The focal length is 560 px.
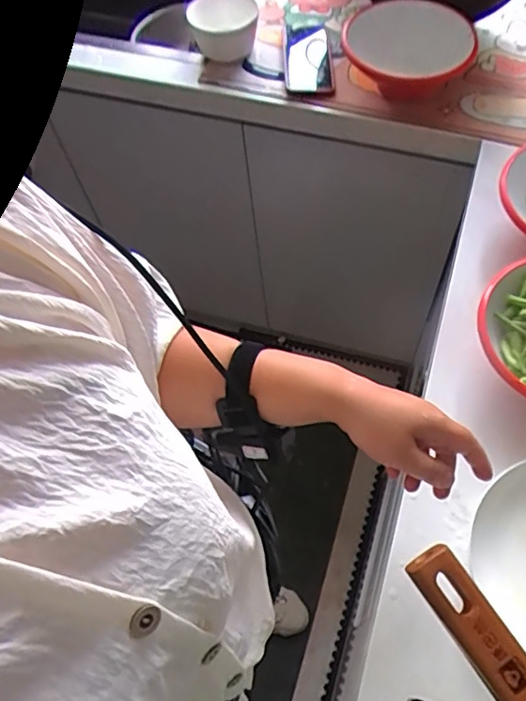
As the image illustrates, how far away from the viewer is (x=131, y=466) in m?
0.275

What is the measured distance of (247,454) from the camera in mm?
518

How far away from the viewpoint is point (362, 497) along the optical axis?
134.7 cm

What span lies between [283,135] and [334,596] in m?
1.008

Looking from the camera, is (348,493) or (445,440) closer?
(445,440)

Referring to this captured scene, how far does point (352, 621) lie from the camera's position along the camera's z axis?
1.235 meters

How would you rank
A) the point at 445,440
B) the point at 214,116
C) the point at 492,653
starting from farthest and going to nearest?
the point at 214,116 > the point at 445,440 > the point at 492,653

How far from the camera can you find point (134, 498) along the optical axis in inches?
10.50

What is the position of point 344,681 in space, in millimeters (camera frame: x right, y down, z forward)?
(180, 732, 1178)

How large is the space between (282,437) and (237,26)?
30.06 inches

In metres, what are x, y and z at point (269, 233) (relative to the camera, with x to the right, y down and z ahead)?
(0.016, -0.253, 1.230)

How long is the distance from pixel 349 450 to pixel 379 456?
0.919 meters

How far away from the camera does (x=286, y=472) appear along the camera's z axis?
1420 millimetres

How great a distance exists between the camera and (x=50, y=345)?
0.847 feet

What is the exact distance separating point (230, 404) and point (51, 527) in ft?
0.840

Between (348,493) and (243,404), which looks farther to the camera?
(348,493)

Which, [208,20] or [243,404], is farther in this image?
[208,20]

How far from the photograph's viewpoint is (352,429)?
1.513ft

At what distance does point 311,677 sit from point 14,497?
47.57 inches

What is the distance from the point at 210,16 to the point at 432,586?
956 mm

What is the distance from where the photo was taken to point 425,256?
43.65 inches

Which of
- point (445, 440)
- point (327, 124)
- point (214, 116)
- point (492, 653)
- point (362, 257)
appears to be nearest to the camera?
point (492, 653)

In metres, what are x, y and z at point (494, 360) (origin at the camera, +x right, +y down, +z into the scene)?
(0.244, 0.011, 0.570)
